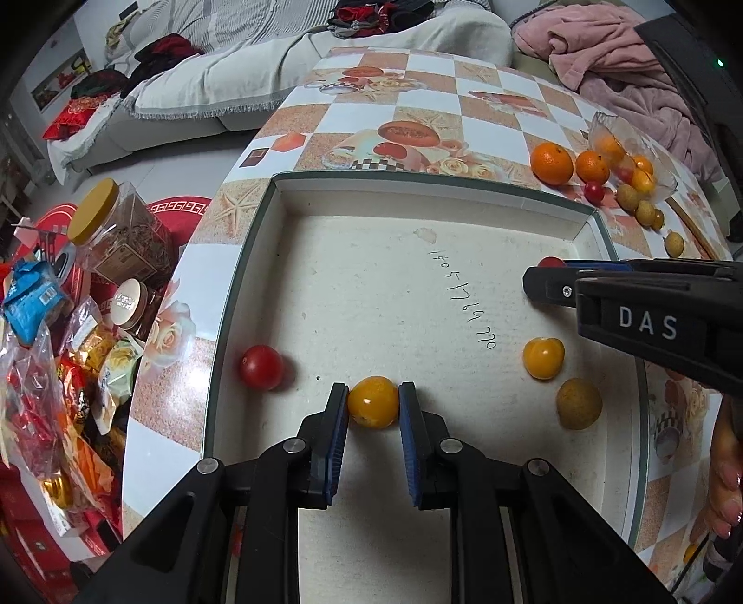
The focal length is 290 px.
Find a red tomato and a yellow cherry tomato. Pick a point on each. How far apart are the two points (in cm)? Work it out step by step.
Red tomato: pixel (261, 367), depth ~ 11.9 cm
Yellow cherry tomato: pixel (373, 402), depth ~ 11.0 cm
Difference in the image plane ~ 5.1 cm
Depth difference = 11.9 - 11.0 = 0.9 cm
Distance = sqrt(difference in the image plane**2 + depth difference**2) = sqrt(5.1**2 + 0.9**2) = 5.2 cm
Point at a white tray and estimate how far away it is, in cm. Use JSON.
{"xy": [418, 186], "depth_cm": 15.1}
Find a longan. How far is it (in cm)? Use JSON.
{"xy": [579, 403], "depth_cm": 10.8}
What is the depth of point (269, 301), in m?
0.149
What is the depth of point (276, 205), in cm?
15.3
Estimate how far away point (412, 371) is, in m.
0.135
